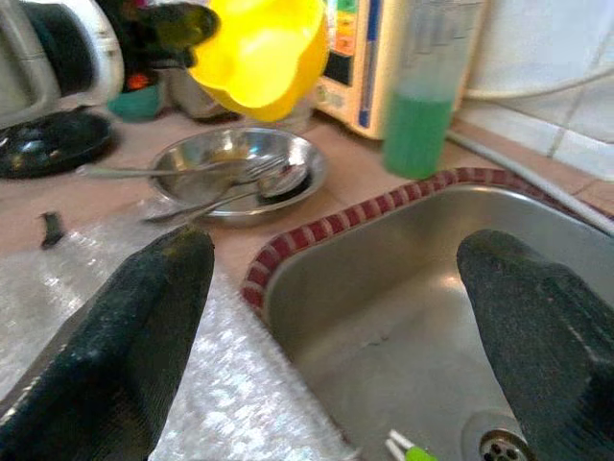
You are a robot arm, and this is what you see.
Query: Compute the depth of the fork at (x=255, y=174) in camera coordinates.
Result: 15.4 inches
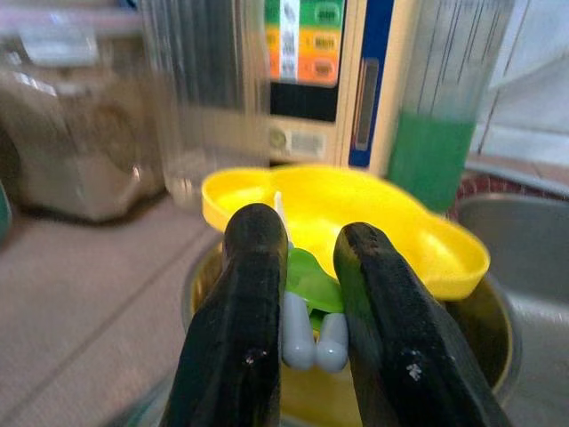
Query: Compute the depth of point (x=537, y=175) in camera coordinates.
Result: 15.6 inches
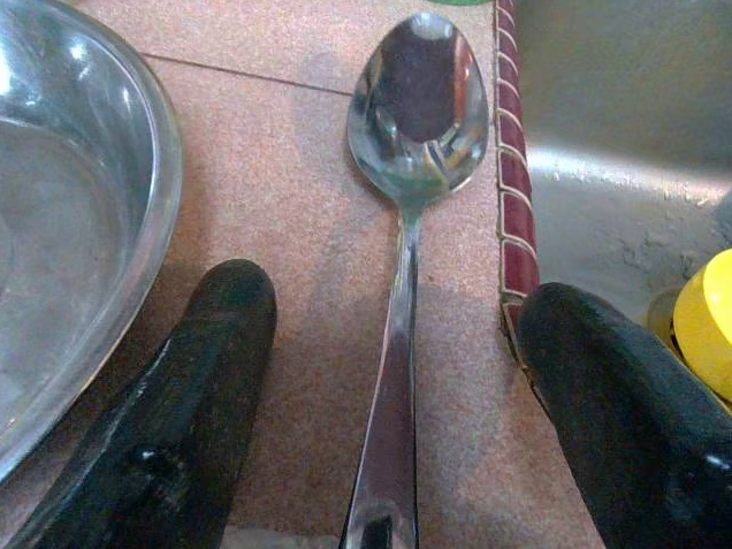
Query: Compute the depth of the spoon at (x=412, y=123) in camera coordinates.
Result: 4.8 inches
